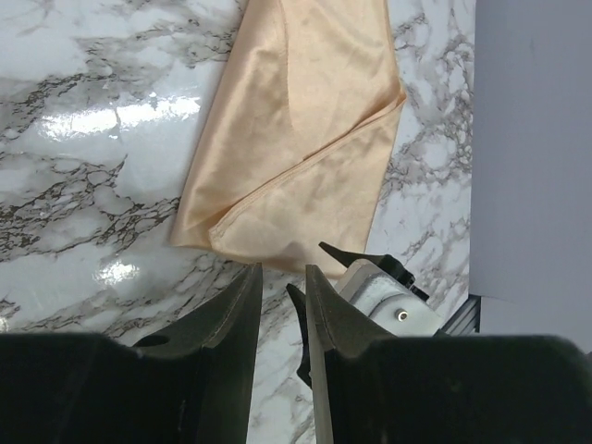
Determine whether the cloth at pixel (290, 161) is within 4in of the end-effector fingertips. nope
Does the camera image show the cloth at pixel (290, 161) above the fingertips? yep
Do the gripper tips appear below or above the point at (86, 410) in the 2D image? above
